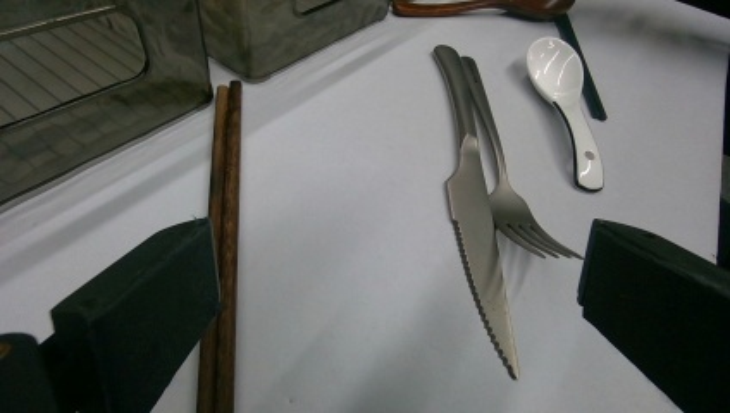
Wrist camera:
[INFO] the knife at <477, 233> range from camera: 6.9 inches
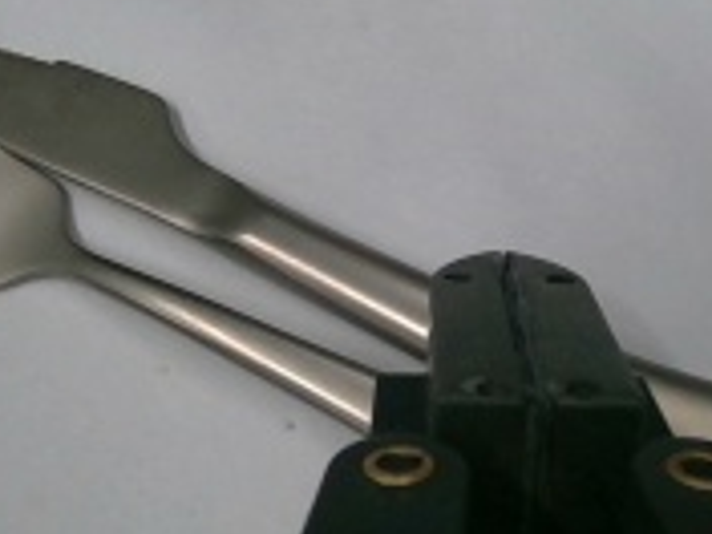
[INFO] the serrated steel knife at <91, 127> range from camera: 6.0 inches
